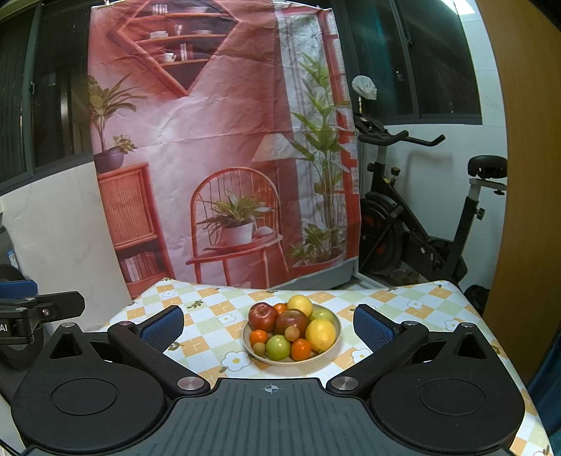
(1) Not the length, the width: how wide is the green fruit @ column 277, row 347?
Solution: 4.3 centimetres
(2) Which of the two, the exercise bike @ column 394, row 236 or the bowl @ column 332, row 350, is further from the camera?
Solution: the exercise bike
